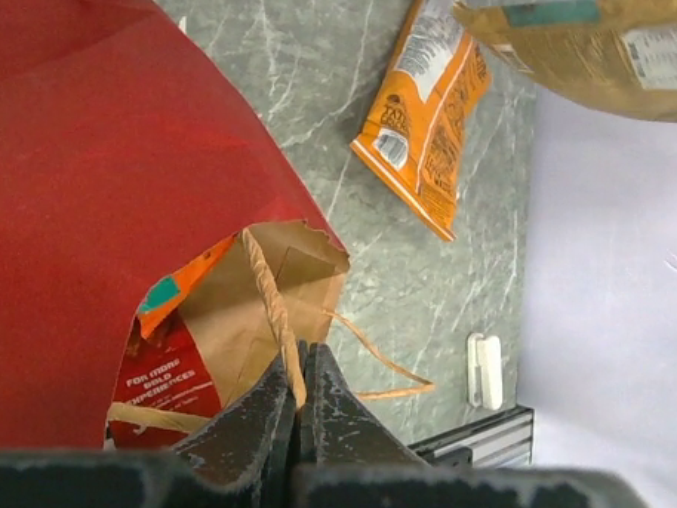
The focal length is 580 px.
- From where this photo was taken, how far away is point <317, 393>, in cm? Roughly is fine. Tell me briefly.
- In camera coordinates, point <317, 393> has a depth of 10 cm.
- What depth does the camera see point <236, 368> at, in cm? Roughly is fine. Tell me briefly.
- From the lens, point <236, 368> is about 42 cm away.
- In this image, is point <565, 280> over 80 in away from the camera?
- no
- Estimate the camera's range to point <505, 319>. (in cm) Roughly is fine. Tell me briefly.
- From the viewpoint of this photo, point <505, 319> is 87 cm away.
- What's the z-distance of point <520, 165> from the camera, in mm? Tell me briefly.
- Point <520, 165> is at a depth of 878 mm.
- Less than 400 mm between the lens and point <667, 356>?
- no
